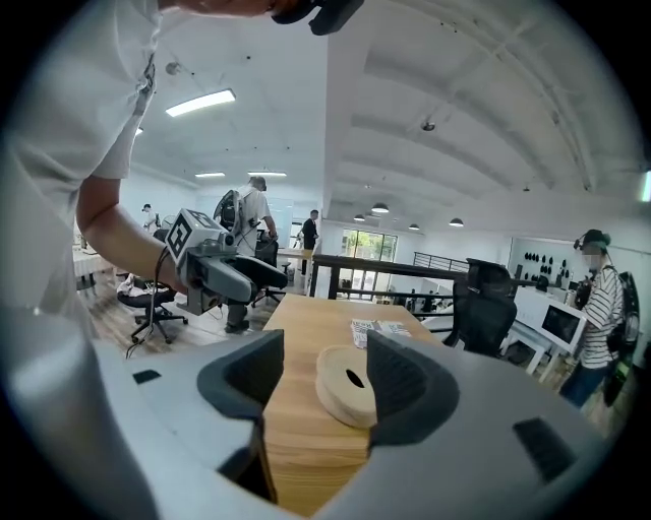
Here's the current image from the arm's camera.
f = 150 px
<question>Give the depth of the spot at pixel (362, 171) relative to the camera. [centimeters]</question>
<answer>~457.4 cm</answer>
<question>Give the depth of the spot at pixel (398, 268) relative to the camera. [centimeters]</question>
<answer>~107.3 cm</answer>
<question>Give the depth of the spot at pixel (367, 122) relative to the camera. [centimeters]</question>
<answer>~252.8 cm</answer>
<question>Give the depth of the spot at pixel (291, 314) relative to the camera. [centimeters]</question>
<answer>~73.8 cm</answer>
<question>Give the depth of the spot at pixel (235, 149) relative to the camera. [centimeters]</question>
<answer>~384.5 cm</answer>
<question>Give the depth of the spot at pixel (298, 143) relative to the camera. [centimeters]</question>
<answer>~364.2 cm</answer>
